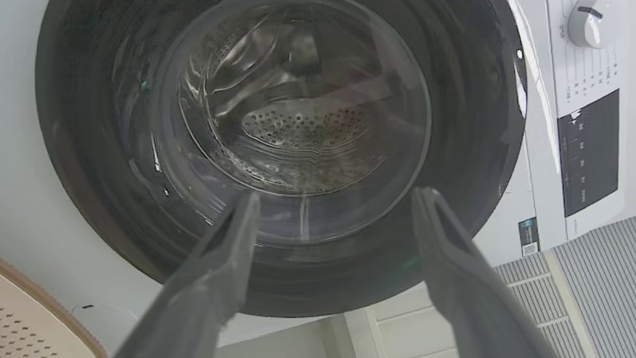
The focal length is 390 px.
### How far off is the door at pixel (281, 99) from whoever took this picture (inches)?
Close to 18.7 inches.

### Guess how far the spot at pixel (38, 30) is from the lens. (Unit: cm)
Approximately 39.8 centimeters.

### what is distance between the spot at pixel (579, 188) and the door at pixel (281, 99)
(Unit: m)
It's about 0.403 meters.

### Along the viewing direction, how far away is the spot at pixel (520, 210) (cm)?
49.0 centimeters.

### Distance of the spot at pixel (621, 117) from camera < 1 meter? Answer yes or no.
Yes.

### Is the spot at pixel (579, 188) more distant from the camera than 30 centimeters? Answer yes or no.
Yes.

